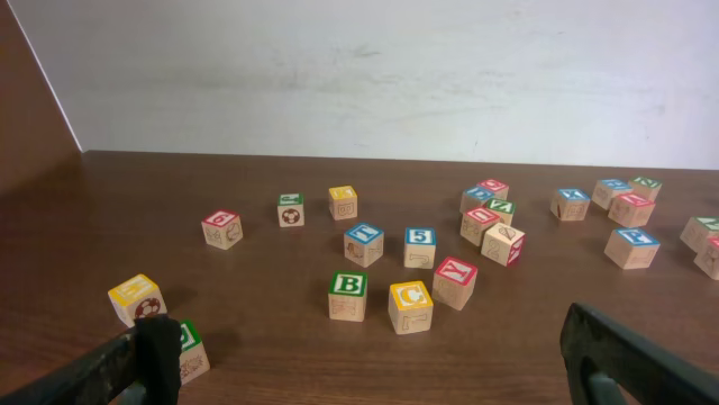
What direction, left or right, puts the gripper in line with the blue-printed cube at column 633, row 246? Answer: My answer: right.
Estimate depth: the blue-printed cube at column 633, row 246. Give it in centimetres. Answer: I'd estimate 36.5 centimetres.
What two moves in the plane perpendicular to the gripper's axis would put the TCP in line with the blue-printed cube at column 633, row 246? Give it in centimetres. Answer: The gripper should go 27.6 centimetres to the right and 12.8 centimetres down.
